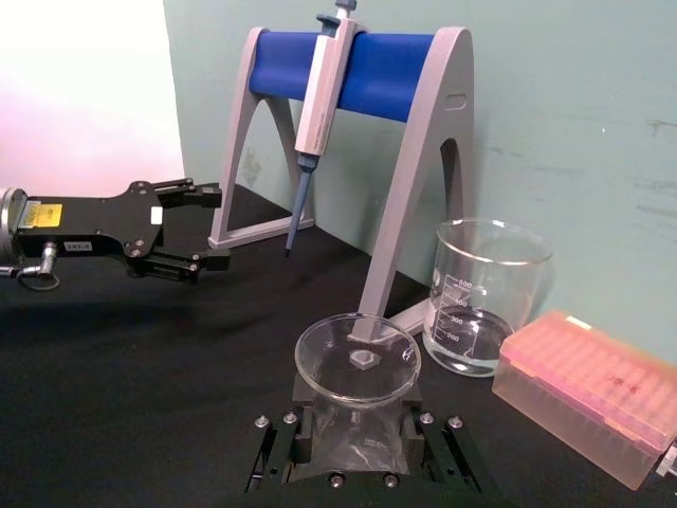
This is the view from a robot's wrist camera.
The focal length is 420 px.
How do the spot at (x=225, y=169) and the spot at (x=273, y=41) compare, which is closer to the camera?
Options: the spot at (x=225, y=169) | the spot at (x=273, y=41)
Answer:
the spot at (x=273, y=41)
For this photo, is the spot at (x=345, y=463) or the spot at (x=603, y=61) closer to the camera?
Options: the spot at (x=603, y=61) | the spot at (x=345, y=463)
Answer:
the spot at (x=345, y=463)
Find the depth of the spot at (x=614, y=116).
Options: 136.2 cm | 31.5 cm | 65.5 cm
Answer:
31.5 cm
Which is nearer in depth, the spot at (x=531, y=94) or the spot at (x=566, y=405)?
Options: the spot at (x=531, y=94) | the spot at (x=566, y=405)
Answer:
the spot at (x=566, y=405)
